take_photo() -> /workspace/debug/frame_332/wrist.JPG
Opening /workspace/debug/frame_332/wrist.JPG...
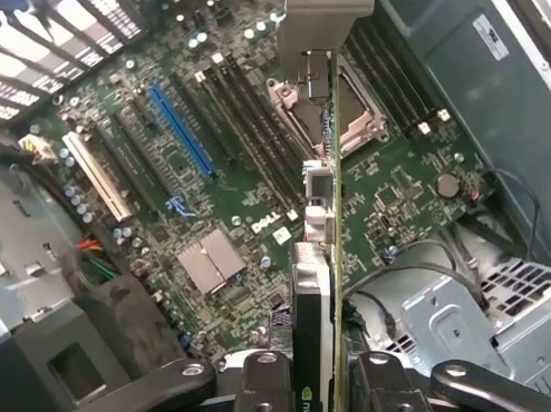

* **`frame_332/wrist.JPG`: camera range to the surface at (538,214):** 35.3 centimeters
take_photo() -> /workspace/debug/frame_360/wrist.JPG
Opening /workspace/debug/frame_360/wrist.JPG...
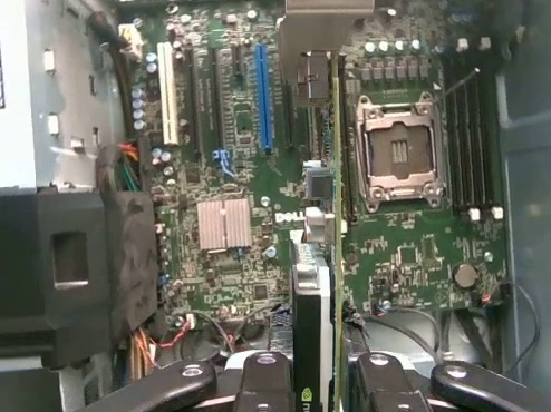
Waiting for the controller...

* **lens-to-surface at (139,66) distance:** 38.3 centimeters
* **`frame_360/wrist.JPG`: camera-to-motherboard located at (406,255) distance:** 38.6 centimeters
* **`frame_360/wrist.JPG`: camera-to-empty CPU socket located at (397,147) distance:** 38.0 centimeters
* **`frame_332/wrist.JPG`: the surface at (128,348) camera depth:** 29.3 centimeters
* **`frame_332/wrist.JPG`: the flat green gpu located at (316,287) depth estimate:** 12.8 centimeters
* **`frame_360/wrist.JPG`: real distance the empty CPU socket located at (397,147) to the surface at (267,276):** 16.1 centimeters
